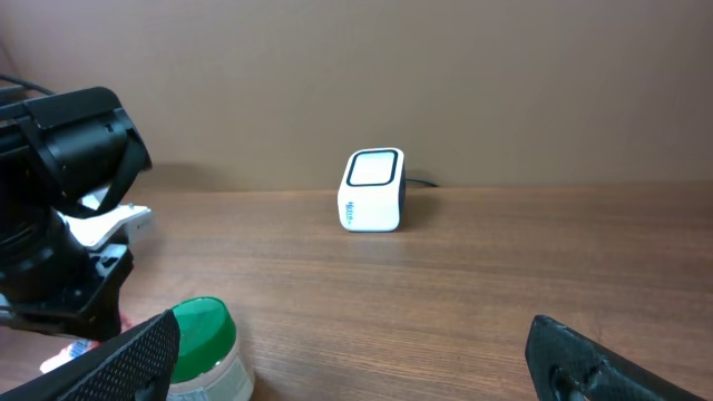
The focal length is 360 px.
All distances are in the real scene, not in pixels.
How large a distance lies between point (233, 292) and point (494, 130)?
446mm

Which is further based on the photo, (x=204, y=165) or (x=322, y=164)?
(x=204, y=165)

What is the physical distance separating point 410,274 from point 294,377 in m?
0.172

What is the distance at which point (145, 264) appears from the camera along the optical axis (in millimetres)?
550

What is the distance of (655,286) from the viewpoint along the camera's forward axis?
341 millimetres

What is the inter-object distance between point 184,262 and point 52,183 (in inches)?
12.95

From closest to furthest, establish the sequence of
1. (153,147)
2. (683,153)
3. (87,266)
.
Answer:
(87,266) → (683,153) → (153,147)

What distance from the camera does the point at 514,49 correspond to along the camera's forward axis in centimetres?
50.5

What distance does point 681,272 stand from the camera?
352 mm

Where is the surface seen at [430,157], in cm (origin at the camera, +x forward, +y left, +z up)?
(61.6, -13.2, 7.1)

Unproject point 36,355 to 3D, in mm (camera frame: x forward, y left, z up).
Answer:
(396, 350, -173)

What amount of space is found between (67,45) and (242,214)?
1.737 feet

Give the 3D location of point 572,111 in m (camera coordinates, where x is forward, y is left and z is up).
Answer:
(0.519, -0.317, 0.126)

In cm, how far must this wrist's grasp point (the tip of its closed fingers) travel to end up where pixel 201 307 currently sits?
23.0

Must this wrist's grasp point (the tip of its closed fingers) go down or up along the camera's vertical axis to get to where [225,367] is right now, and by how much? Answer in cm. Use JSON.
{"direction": "down", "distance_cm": 8.8}

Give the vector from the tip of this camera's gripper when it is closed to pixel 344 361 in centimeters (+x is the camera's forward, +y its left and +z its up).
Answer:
(22.7, 0.7, -11.0)

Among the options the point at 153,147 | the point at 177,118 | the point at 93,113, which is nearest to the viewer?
the point at 93,113

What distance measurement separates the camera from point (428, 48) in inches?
21.21

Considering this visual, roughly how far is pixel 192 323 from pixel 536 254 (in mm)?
363

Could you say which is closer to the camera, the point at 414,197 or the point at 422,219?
the point at 422,219

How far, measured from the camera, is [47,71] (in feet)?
2.606

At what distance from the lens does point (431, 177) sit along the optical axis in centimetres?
63.3

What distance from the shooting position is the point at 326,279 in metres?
0.440

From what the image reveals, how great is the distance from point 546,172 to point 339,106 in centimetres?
35.4

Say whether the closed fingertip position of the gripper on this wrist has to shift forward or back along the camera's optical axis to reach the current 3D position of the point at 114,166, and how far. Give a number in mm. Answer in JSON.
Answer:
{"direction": "forward", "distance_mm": 157}

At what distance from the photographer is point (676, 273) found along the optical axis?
352mm

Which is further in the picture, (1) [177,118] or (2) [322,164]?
(1) [177,118]
